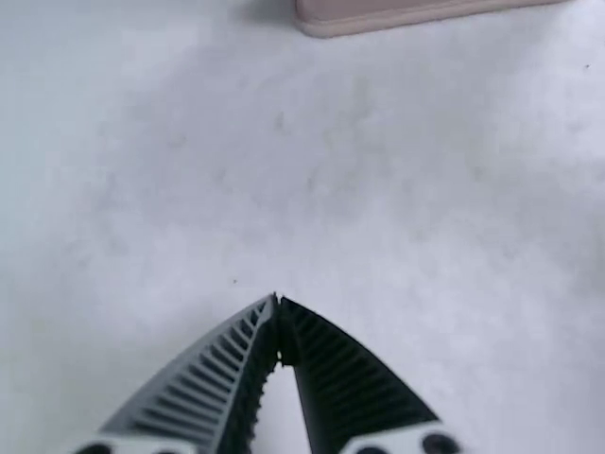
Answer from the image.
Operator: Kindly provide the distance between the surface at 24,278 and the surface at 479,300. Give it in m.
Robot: Estimated: 0.190 m.
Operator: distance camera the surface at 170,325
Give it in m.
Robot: Around 0.175 m.
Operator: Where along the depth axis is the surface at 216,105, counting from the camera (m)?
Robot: I'd say 0.206 m.
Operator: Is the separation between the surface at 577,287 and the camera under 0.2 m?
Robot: Yes
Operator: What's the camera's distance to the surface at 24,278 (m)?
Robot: Maybe 0.188 m.
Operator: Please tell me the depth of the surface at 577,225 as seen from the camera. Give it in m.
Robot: 0.170 m, roughly.
